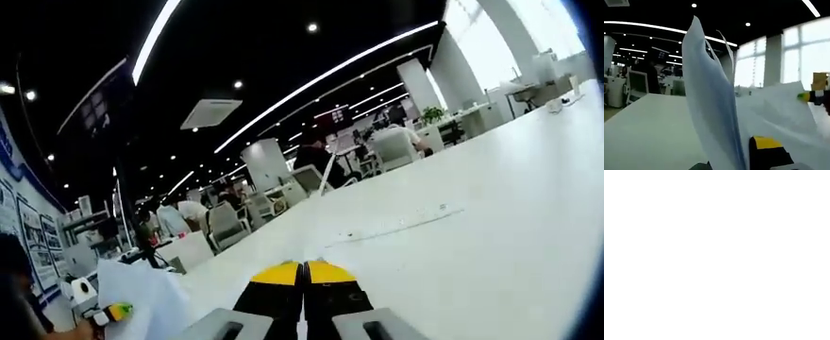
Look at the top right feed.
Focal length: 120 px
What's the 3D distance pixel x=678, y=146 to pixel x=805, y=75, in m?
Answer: About 2.90 m apart.
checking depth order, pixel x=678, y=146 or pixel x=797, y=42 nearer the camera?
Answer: The nearer one is pixel x=678, y=146.
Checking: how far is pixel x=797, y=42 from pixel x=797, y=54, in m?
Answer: About 0.34 m, straight-line.
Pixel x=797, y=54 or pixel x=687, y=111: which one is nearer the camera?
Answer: Pixel x=687, y=111 is closest.
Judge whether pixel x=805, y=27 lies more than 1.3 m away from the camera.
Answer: yes
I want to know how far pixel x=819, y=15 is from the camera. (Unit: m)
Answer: 1.49 m, roughly.
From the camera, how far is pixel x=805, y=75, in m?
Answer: About 2.19 m.
